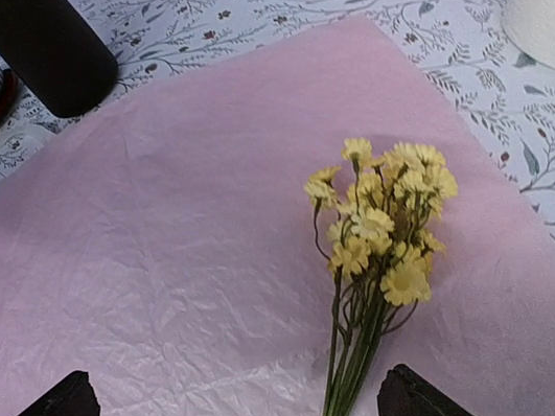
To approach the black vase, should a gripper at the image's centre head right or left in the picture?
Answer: left
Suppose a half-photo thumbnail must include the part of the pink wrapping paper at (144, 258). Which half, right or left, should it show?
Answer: left
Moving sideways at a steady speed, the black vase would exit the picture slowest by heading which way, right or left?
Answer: right
